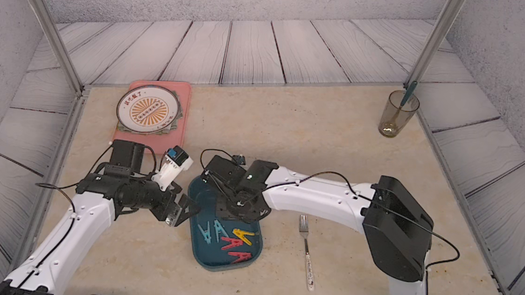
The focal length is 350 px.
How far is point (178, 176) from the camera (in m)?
0.739
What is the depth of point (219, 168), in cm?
68.9
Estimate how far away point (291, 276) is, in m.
0.830
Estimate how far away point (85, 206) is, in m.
0.546
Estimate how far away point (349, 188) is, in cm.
52.7
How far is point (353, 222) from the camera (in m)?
0.505
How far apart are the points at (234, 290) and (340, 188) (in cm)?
43.2
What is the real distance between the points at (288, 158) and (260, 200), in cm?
45.8
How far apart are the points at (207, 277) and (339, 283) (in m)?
0.308
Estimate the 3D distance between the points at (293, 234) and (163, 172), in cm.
39.2
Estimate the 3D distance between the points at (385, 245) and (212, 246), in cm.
49.8
